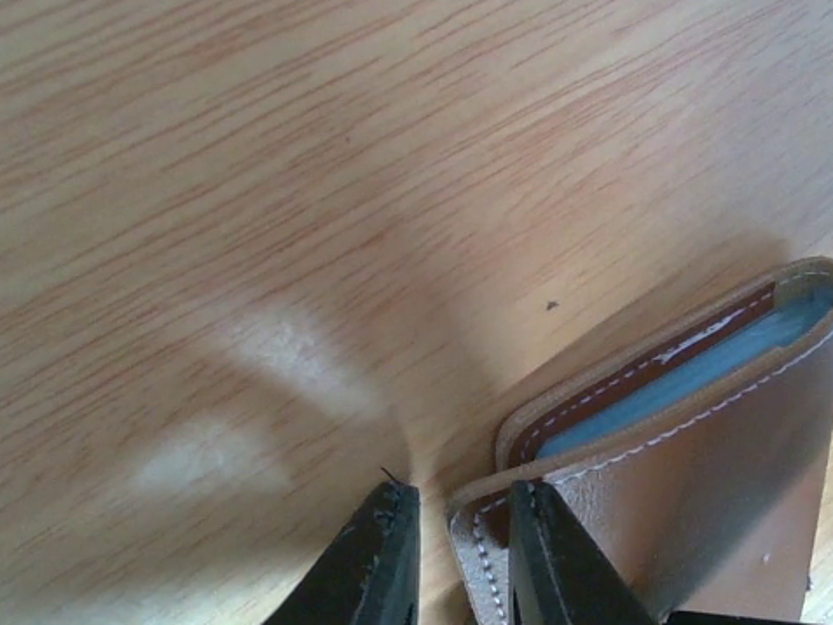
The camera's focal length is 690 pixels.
sideways move needed to align with the brown card holder located at (687, 465)? Reply in plain English.
=> 34 mm right, roughly.
Determine the axial distance between the fingertips and the brown card holder located at (687, 465). Reply in plain English.
=> It's 11 mm.
